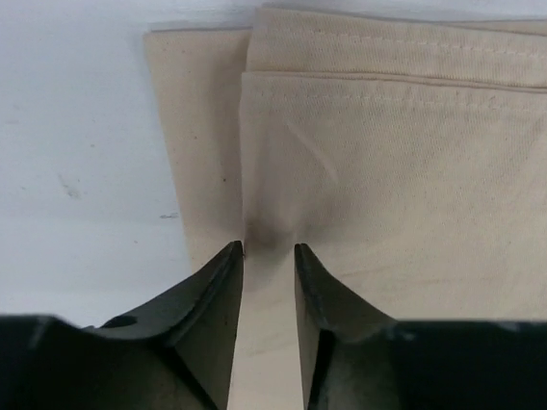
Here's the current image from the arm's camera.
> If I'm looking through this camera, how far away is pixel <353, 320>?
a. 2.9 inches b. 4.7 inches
a
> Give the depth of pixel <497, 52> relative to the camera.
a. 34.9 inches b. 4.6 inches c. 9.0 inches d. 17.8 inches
b
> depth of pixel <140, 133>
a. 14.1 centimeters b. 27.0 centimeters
a
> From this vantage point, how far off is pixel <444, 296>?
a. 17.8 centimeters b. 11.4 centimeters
a
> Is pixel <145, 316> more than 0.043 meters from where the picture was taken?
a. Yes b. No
a
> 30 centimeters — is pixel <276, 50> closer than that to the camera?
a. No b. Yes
b
